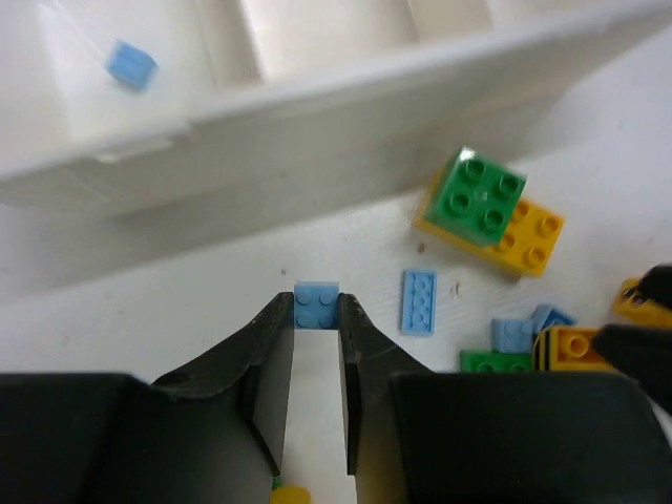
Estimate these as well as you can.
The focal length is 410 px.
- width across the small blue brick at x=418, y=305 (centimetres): 1.6
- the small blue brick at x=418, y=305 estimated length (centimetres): 3.2
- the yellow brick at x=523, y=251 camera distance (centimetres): 19.2
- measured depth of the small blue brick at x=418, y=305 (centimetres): 20.6
